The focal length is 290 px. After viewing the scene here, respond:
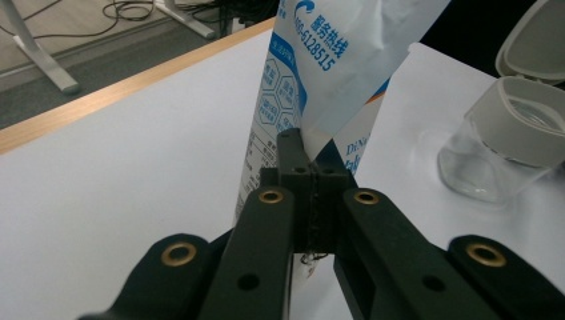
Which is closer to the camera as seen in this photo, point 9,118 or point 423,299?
point 423,299

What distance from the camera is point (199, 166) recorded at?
0.286 m

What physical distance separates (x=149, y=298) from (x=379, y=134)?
1.109ft

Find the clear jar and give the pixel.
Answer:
(507, 146)

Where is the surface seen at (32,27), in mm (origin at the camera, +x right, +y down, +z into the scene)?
(-1290, -685, 1484)

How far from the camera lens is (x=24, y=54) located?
1.332m

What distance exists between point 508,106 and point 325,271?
20.7 centimetres

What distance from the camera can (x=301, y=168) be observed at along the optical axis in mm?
90

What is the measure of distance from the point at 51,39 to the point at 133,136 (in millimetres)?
1651

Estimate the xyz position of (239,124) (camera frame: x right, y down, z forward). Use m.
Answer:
(-0.049, -0.040, 0.329)

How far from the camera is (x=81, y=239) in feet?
0.740

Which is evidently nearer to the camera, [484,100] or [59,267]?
[59,267]

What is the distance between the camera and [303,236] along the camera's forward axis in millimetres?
89

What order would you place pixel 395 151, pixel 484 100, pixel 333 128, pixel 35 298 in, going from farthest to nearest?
pixel 395 151 → pixel 484 100 → pixel 35 298 → pixel 333 128

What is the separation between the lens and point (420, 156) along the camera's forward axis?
1.110ft

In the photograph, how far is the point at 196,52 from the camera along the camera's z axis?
17.25 inches

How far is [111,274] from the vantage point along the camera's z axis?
21.3 cm

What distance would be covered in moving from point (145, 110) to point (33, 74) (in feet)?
4.540
